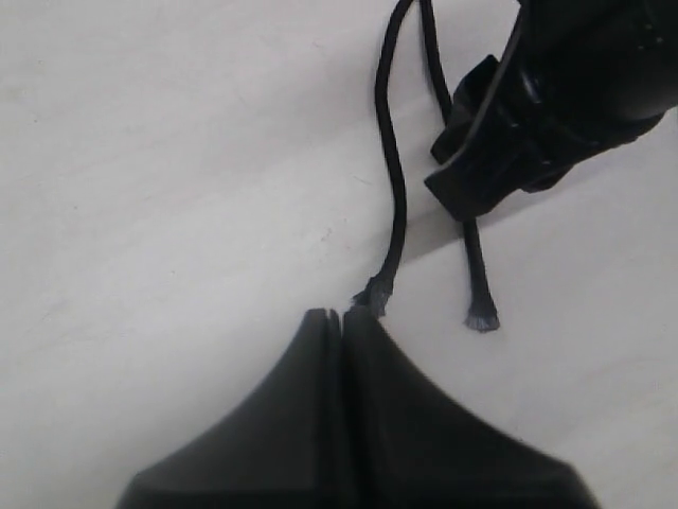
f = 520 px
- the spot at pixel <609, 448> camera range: 26 centimetres
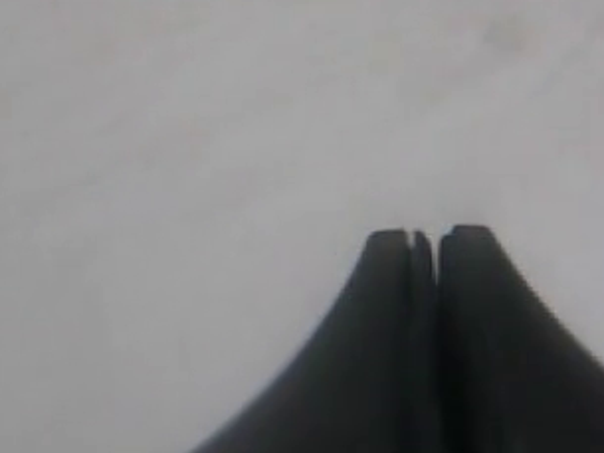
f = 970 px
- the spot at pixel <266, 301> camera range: 32 centimetres
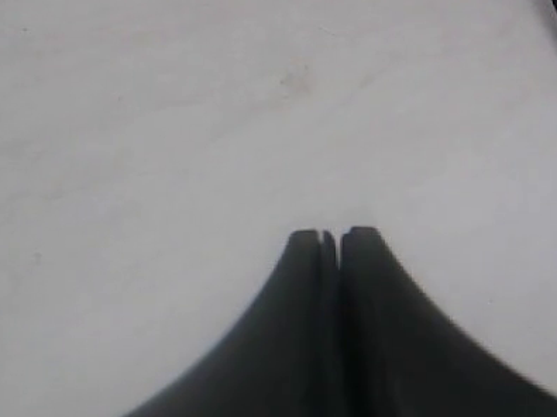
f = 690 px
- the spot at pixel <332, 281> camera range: 10 centimetres
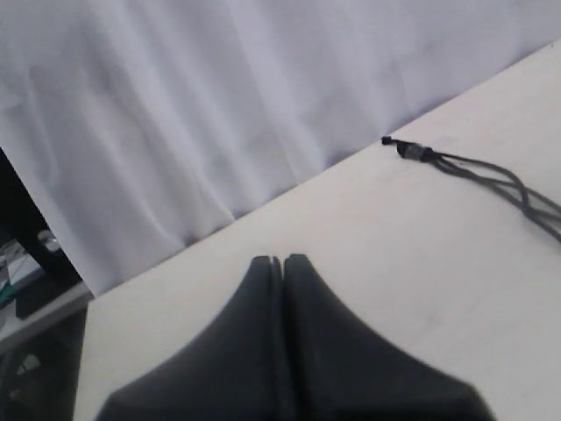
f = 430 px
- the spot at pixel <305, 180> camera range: 81 centimetres
